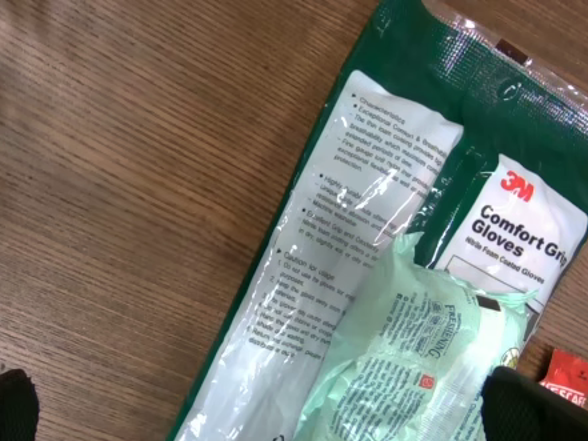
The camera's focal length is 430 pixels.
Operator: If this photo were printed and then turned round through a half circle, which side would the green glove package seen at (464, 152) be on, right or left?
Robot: left
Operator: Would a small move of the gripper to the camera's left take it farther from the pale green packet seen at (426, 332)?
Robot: yes
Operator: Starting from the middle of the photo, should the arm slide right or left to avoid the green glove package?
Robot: left
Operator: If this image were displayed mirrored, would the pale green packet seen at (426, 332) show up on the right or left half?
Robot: left
